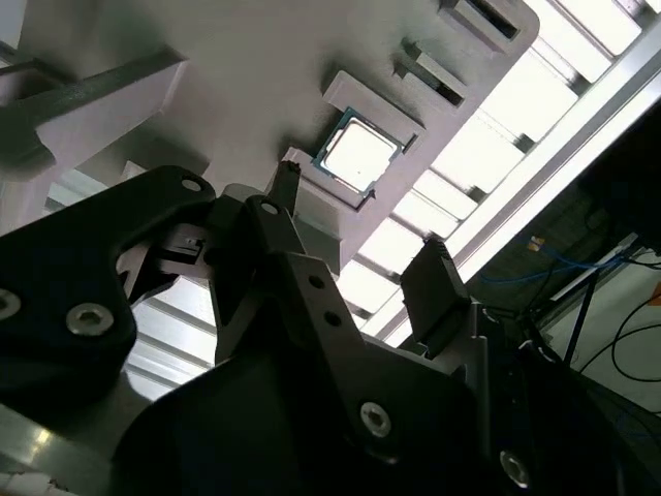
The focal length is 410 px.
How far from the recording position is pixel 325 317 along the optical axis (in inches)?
3.23

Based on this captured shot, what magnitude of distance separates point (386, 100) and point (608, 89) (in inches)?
4.93

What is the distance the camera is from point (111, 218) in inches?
3.30

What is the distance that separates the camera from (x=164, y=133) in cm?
23.2

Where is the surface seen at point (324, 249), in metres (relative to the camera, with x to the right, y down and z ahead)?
(-0.003, 0.002, 0.248)

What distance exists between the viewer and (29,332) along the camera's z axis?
0.057 metres

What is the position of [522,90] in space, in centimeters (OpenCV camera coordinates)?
(10.6, -8.6, 22.4)

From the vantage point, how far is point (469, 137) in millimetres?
238

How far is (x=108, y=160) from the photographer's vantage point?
9.55 inches

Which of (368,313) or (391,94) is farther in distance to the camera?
(368,313)

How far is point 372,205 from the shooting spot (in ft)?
0.833

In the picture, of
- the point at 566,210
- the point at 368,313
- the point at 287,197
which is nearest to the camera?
the point at 287,197

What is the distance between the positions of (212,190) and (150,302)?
23.2cm

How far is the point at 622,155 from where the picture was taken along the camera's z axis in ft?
3.592

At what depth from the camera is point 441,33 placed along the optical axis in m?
0.203

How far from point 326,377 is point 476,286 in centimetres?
139.6

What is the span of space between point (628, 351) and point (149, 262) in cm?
163.0

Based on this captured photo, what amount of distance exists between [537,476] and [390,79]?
0.636 feet

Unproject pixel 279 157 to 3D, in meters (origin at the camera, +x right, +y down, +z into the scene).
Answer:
(-0.029, -0.051, 0.239)

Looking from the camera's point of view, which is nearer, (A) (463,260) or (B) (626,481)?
(B) (626,481)

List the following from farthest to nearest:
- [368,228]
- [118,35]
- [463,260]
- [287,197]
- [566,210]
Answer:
[566,210]
[463,260]
[368,228]
[118,35]
[287,197]

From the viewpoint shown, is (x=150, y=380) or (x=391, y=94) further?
(x=150, y=380)

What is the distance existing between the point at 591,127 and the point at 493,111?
6.0 cm
